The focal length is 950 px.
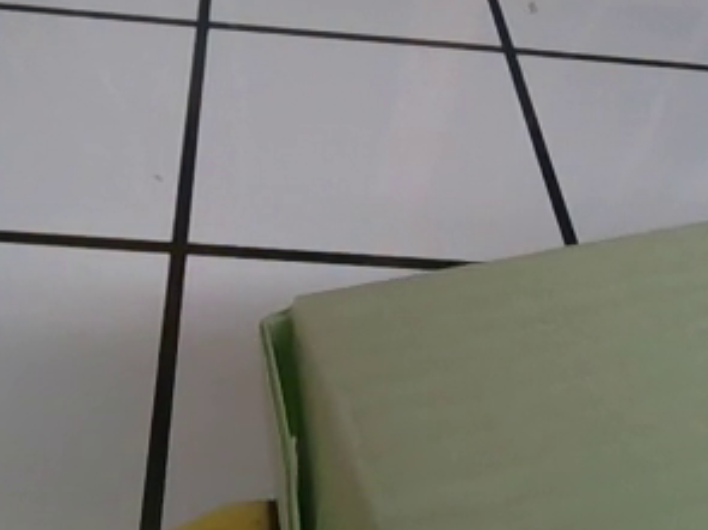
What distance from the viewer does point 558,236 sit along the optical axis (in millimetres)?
250

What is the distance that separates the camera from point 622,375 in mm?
81

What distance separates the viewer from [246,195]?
0.795 feet

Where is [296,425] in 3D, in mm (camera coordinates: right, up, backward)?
(-5, -15, -88)

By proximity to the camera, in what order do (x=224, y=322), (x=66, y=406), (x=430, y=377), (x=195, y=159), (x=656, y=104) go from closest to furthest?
(x=430, y=377) < (x=66, y=406) < (x=224, y=322) < (x=195, y=159) < (x=656, y=104)

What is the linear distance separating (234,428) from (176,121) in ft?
0.33

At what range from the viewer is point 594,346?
3.30 inches

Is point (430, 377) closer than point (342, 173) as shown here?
Yes

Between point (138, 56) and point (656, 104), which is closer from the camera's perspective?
point (138, 56)

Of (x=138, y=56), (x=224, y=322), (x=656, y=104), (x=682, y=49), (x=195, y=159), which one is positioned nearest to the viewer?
(x=224, y=322)

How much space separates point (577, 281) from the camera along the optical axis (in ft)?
0.30

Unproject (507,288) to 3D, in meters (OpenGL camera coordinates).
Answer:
(0.014, -0.002, -0.090)

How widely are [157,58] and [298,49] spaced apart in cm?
4.4

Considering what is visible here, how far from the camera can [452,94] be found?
0.944 feet

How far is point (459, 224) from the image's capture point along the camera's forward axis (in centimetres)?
24.7

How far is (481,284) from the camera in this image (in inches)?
3.58

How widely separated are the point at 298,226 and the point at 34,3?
125mm

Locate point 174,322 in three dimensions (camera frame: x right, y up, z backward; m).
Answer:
(-0.040, -0.013, -0.210)

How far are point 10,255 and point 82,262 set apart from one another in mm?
17

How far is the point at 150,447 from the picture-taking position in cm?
18.8

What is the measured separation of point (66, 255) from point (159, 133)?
51 millimetres

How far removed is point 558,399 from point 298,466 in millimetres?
24

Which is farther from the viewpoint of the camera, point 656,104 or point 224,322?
point 656,104
